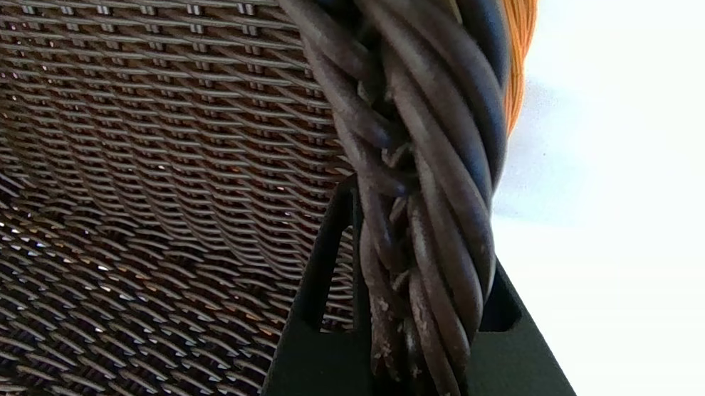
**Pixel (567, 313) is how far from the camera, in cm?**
29.8

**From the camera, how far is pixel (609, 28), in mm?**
213

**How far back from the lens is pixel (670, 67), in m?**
0.211

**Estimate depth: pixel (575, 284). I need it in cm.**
28.6

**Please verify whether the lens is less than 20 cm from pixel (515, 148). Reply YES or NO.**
NO

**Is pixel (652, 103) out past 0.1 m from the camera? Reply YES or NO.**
YES

